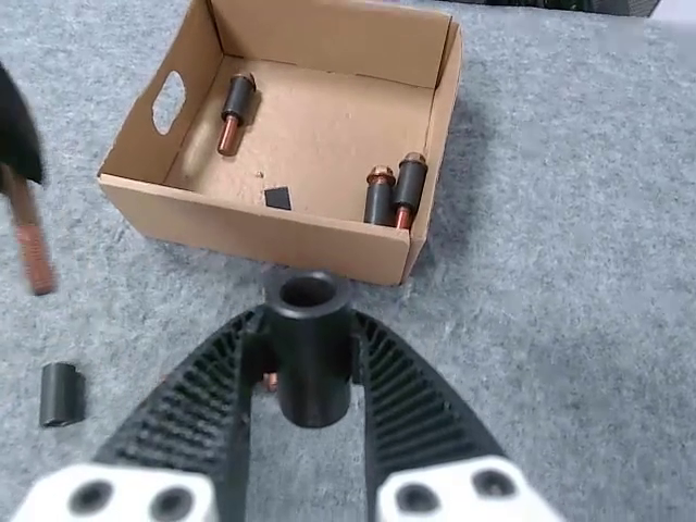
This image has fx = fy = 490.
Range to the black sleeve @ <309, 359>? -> Maybe 11.9 cm.
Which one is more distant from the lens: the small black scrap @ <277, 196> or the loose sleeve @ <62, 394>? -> The small black scrap is farther.
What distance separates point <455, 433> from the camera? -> Depth: 9.1 cm.
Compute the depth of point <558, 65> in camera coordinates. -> It's about 40.4 cm away.
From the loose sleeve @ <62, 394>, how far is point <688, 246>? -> Best guess: 40.3 cm.
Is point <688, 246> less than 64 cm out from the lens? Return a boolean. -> True
